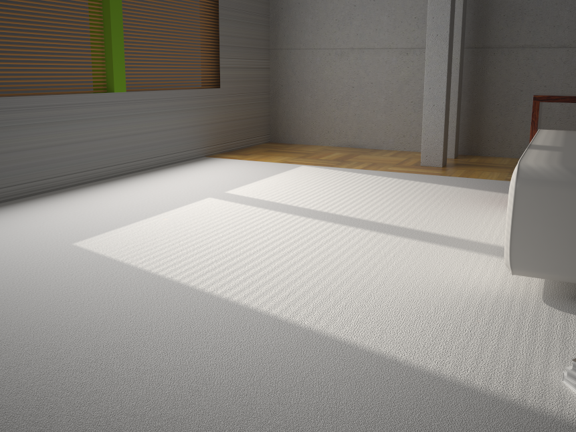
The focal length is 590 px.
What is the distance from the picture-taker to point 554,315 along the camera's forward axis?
2.09 meters

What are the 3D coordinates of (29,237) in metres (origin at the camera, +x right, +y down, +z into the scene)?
(-1.31, 0.11, 3.07)

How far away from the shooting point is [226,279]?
2.46 meters

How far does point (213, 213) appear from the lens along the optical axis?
3.57 meters

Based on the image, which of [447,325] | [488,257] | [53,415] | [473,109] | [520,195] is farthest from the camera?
[473,109]

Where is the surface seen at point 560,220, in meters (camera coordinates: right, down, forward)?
(0.99, 0.02, 2.11)

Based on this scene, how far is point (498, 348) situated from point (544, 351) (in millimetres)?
138

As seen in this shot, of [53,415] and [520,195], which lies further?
[520,195]

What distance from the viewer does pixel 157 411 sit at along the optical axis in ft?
5.03

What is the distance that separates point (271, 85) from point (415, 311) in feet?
16.9

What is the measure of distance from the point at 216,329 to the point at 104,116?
3.03m

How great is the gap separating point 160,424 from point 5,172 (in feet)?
9.50

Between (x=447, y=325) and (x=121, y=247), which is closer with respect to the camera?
(x=447, y=325)

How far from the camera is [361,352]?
1836 mm

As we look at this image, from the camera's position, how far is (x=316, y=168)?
205 inches

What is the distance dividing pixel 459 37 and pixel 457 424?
15.7ft

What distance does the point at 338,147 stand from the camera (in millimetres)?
6626

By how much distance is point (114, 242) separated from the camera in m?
2.98

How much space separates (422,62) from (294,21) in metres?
1.55

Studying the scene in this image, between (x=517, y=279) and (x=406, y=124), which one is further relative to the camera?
(x=406, y=124)

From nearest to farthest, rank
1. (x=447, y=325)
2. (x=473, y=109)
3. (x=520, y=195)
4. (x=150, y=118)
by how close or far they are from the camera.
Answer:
(x=447, y=325), (x=520, y=195), (x=150, y=118), (x=473, y=109)

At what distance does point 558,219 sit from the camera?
2.11 metres

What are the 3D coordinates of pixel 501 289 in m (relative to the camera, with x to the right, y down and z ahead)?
(0.85, 0.29, 2.34)
